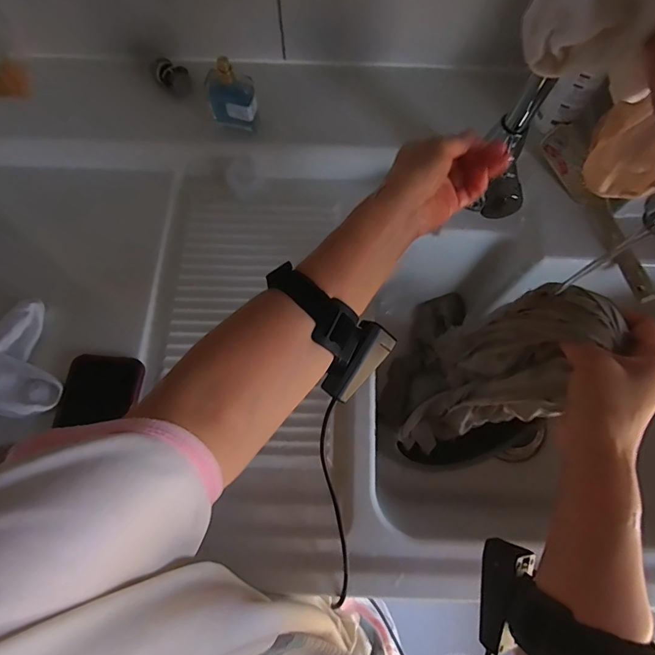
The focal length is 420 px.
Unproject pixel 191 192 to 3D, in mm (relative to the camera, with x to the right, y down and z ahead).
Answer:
(-176, -174, 536)

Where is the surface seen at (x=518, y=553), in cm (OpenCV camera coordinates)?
(13.9, 16.4, 30.4)

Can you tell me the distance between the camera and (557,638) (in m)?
0.24

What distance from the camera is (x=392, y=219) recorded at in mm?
314

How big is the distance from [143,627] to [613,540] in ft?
0.85

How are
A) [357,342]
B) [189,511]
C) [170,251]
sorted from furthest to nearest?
[170,251] → [357,342] → [189,511]

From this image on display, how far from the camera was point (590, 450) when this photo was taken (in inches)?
10.72

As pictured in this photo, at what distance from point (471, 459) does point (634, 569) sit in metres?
0.39

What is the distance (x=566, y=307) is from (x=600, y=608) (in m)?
0.20

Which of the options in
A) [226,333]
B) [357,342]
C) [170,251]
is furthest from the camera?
[170,251]

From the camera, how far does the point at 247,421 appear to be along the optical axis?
0.27 m

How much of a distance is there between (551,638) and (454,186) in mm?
333

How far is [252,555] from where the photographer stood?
392 mm

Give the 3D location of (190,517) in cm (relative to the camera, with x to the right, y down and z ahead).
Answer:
(-7.5, 10.4, 22.7)

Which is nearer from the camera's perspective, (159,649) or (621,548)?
(159,649)

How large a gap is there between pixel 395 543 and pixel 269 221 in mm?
400

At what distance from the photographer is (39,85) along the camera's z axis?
1.815ft

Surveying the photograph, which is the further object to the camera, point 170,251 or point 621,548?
point 170,251

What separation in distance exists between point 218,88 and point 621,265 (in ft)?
1.67

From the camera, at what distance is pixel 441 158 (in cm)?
32.4

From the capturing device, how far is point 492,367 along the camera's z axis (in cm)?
41.6

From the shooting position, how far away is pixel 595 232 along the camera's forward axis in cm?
49.8
